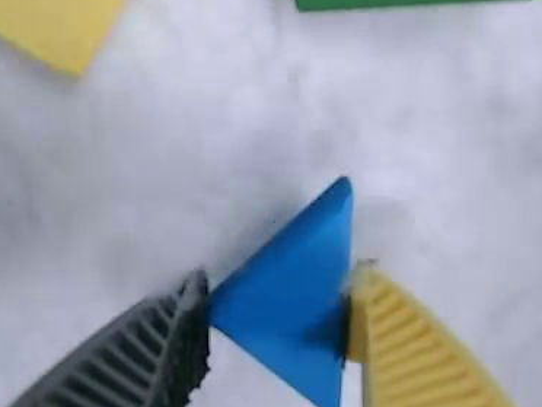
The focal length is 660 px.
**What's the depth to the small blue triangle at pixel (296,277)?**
114 millimeters.

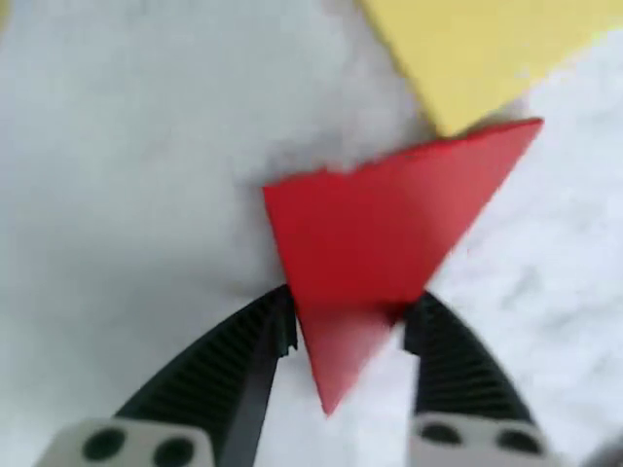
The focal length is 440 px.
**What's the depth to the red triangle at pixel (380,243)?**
120 millimeters.

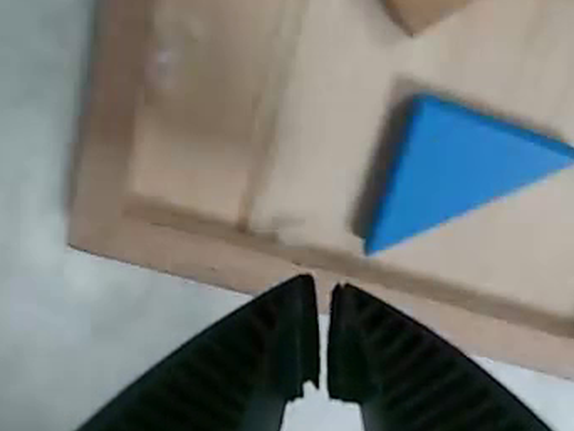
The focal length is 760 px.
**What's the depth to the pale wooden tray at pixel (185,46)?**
161 millimeters.

